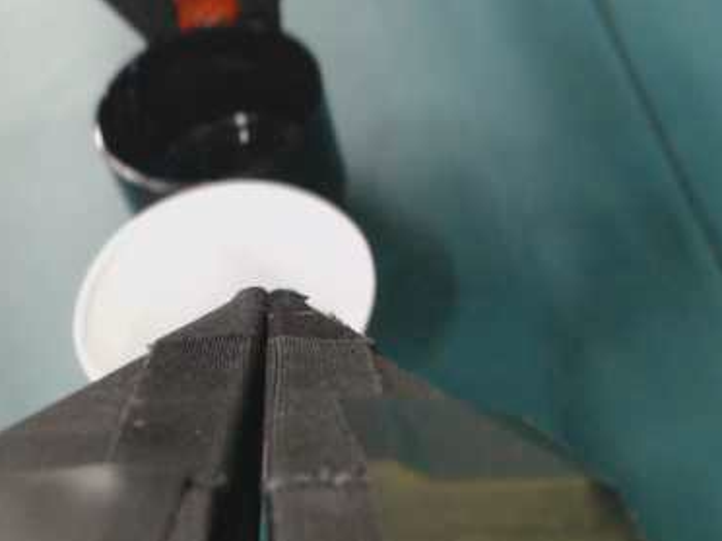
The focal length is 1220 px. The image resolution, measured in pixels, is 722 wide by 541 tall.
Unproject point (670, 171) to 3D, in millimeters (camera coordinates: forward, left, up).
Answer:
(415, -105, 33)

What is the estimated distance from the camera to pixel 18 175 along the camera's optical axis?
17.80 inches

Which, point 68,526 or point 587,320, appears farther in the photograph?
point 587,320

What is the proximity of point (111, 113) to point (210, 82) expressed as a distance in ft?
0.138

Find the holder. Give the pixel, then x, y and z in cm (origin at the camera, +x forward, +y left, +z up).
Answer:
(218,123), at (42.7, 5.0, 5.1)

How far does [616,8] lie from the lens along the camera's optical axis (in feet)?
1.523

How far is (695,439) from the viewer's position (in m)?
0.355

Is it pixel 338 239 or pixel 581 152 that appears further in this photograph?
pixel 581 152

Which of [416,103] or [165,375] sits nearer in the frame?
[165,375]

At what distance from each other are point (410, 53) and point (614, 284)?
12.9cm

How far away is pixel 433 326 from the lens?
1.279ft

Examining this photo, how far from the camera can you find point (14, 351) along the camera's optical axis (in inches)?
15.91

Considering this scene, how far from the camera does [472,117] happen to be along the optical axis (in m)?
0.441

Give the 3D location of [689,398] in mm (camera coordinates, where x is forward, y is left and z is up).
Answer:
(364, -98, -38)

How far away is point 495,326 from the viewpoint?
0.387 metres

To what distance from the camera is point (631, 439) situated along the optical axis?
358 mm

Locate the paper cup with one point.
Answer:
(229, 278)

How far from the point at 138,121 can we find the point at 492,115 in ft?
0.412

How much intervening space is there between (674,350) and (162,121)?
0.185 metres
